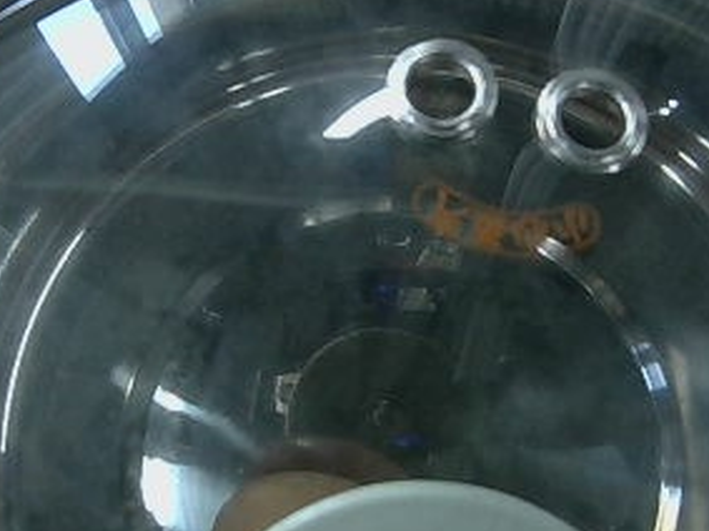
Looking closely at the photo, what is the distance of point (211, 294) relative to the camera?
25.2 cm

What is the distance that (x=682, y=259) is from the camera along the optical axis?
9.60 inches

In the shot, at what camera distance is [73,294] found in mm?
234

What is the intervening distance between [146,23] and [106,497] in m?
0.111

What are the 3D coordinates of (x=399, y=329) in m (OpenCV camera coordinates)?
(0.010, 0.015, 0.266)

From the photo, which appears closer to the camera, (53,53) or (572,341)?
(53,53)

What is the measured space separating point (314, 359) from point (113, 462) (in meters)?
0.050

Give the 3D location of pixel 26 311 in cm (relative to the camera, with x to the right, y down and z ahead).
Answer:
(-6.5, 0.9, 22.9)

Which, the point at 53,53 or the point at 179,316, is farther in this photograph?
the point at 179,316

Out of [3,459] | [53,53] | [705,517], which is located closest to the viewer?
[53,53]

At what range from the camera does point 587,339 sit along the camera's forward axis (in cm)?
26.1

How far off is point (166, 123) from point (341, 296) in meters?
0.065

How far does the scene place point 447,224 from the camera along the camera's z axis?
25.2 cm

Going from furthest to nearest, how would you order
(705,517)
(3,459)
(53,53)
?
(705,517) > (3,459) > (53,53)

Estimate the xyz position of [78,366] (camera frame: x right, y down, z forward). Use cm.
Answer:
(-5.8, 2.1, 24.3)

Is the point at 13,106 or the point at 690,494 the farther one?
the point at 690,494

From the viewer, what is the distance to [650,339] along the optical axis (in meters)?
0.256

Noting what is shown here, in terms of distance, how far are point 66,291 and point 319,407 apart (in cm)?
6.7

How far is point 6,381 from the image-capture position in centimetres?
23.2

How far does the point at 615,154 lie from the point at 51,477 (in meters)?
0.135

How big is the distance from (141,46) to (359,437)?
0.369ft

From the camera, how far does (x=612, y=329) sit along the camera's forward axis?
0.848 feet

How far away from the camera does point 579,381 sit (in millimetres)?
265
